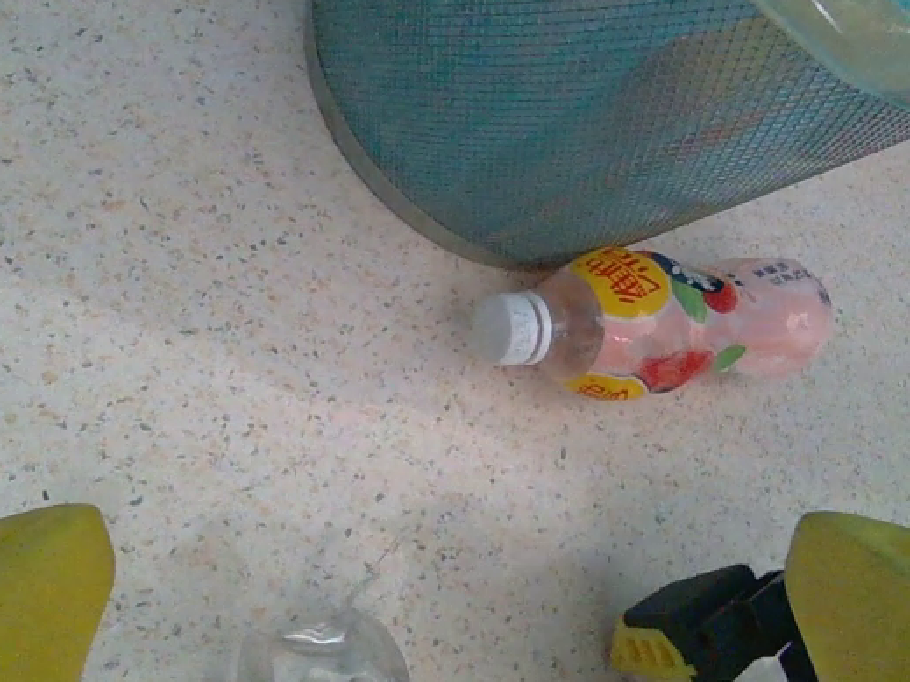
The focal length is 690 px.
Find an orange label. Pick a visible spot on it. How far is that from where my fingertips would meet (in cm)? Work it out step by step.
Where the fingertips would meet: at (445, 546), depth ≈ 9.3 cm
Orange label: at (630, 283), depth ≈ 28.6 cm
Ahead = object depth - fingertip depth = 28.6 - 9.3 = 19.3 cm
Right of the fingertips ≈ 8.0 cm
Down from the fingertips ≈ -3.9 cm
Distance = √(ahead² + right² + down²) = √(19.3² + 8.0² + (-3.9)²) = 21.3 cm
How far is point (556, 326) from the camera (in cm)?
27.9
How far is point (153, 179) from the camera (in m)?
0.271
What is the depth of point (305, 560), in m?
0.257
